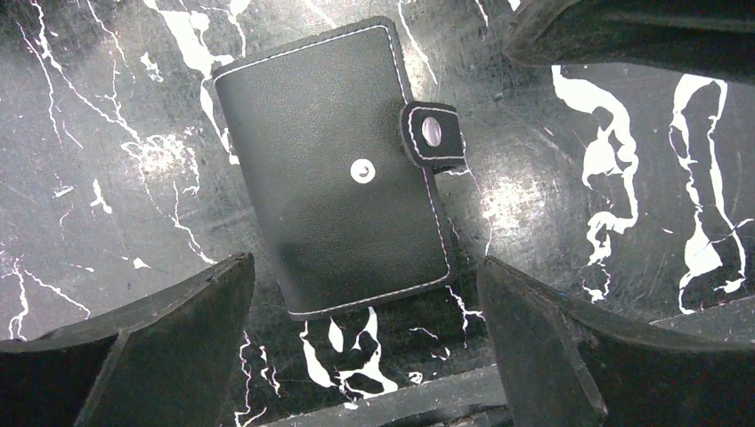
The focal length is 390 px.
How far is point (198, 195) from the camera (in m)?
0.173
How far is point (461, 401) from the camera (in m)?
0.194
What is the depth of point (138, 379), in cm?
7.5
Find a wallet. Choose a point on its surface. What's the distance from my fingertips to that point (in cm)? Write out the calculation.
Where the fingertips would meet: at (364, 263), depth ≈ 14.9 cm
Wallet: at (345, 146), depth ≈ 14.3 cm
Forward = object depth − fingertip depth = 14.3 − 14.9 = -0.6 cm
Right of the fingertips ≈ -0.7 cm
Down from the fingertips ≈ -4.4 cm
Distance = √(forward² + right² + down²) = √((-0.6)² + (-0.7)² + (-4.4)²) = 4.5 cm
